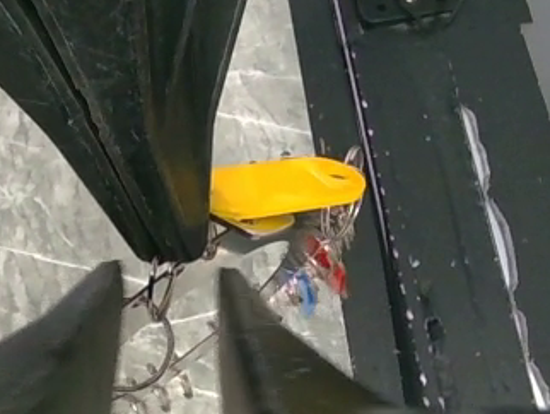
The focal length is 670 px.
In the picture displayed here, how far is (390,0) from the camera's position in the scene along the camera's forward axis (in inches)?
18.63

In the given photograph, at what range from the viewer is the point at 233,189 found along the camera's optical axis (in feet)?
0.539

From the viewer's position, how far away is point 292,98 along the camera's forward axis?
0.465 m

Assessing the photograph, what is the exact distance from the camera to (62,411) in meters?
0.105

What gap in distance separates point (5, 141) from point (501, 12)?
1.169 feet

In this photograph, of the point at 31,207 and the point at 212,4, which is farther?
the point at 31,207

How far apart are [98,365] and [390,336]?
31.6cm

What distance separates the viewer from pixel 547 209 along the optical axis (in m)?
0.435

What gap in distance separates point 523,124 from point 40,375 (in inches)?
16.34

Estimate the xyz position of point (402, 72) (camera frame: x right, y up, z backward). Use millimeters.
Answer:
(85, 91, -465)

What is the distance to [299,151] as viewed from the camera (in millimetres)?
454

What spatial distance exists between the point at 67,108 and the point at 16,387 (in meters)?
0.047

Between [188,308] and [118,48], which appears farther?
[188,308]

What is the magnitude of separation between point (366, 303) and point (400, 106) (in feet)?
0.438

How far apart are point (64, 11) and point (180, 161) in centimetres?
4.3

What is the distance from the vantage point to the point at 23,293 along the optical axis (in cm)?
42.8

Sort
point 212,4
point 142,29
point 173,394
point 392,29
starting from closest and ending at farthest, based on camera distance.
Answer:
point 142,29 < point 212,4 < point 173,394 < point 392,29

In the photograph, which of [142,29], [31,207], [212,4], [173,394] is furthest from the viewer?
[31,207]

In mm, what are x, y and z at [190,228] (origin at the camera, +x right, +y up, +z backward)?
(-17, -4, -136)

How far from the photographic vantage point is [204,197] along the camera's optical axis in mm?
144

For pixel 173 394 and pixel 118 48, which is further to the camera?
pixel 173 394

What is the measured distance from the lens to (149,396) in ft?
1.340

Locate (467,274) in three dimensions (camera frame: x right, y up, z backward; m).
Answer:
(0.116, -0.041, -0.426)
